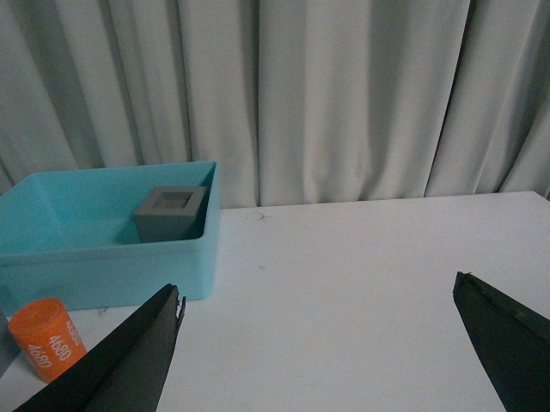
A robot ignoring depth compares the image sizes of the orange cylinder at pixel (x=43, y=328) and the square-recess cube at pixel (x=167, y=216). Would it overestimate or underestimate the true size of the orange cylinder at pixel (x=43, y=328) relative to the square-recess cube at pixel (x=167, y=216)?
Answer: overestimate
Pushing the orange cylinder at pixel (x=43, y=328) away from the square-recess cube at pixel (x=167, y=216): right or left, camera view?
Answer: left
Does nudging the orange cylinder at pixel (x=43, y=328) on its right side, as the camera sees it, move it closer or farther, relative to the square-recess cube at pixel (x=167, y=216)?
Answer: farther
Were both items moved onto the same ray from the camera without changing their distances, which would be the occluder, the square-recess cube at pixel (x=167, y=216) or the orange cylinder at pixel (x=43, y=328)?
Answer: the orange cylinder
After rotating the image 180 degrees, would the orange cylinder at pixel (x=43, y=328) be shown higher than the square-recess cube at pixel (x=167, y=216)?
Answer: yes
